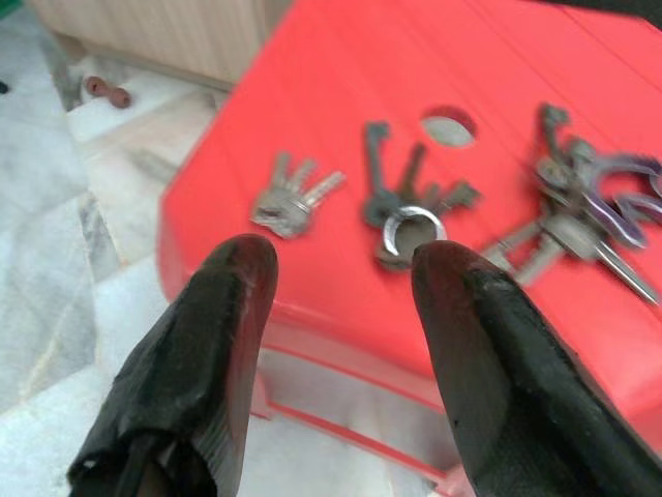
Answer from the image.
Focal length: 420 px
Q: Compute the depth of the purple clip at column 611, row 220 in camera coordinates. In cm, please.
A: 16.4
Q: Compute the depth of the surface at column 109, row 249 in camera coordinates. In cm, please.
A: 72.3
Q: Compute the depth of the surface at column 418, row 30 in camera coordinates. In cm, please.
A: 24.6
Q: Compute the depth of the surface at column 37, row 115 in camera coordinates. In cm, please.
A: 90.0
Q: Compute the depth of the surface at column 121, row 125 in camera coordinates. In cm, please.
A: 86.6
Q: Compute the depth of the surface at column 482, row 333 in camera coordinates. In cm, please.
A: 6.5
